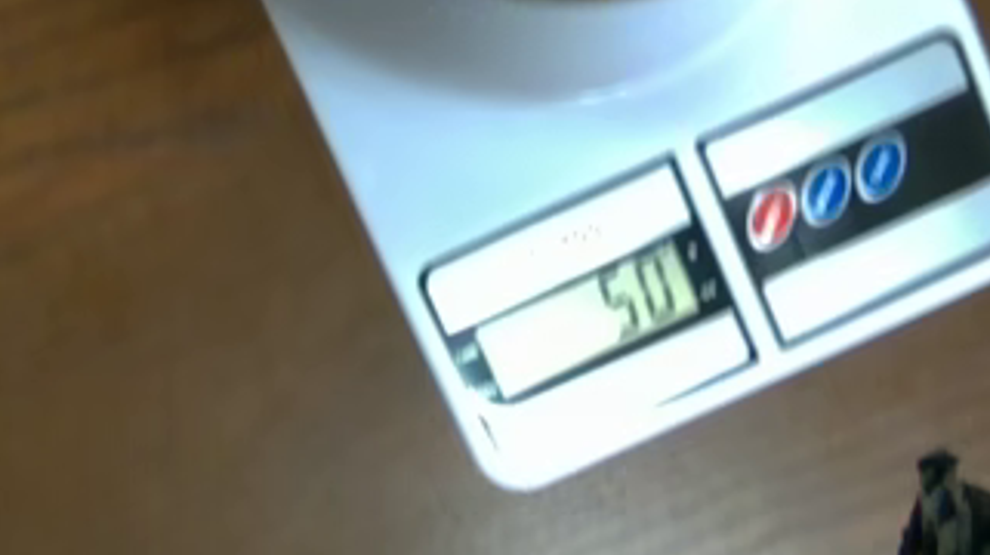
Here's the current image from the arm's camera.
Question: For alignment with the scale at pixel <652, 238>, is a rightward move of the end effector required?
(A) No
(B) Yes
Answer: B

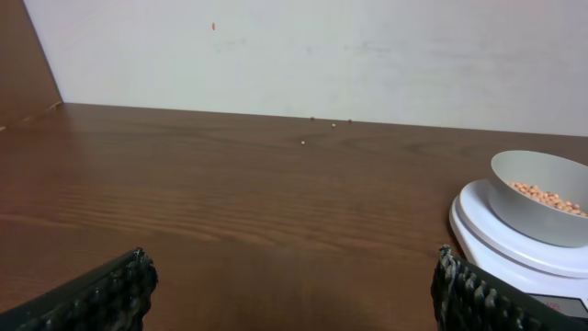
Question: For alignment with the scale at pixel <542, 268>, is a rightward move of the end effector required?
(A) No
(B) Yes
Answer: B

